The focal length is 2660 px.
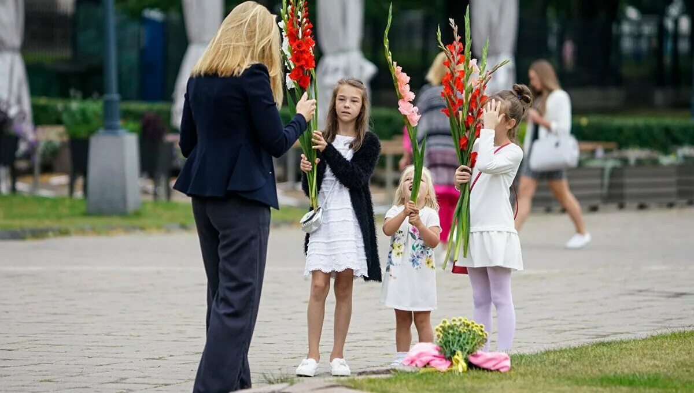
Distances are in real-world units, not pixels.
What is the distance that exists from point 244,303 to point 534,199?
75.2 feet

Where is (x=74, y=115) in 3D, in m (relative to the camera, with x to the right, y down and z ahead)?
(-4.34, -1.29, 42.41)

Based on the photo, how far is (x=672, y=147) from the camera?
148ft

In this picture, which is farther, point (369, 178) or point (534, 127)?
point (534, 127)

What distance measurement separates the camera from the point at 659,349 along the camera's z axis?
44.1ft

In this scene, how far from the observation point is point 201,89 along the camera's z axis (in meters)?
11.6

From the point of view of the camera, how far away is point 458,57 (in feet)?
42.6

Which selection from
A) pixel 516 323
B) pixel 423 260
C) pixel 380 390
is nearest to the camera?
pixel 380 390

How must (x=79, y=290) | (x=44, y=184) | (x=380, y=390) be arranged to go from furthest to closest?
1. (x=44, y=184)
2. (x=79, y=290)
3. (x=380, y=390)

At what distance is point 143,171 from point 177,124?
3.58 m

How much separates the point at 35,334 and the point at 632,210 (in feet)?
69.3

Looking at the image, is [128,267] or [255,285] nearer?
[255,285]

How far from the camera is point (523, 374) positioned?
11.8m

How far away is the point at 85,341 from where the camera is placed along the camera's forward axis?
15.4 metres

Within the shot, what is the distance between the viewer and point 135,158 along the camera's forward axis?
30.4 meters

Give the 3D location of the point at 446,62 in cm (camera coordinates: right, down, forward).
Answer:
(49, -66, 1304)

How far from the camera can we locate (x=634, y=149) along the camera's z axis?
41.7 meters

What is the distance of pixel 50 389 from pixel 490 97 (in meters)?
2.80

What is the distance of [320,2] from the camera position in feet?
122

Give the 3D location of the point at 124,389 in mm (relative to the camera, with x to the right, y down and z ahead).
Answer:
(-1045, 906, 12469)

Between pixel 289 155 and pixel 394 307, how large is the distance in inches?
1003

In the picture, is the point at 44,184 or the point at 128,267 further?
the point at 44,184

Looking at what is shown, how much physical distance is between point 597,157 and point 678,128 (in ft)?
27.8
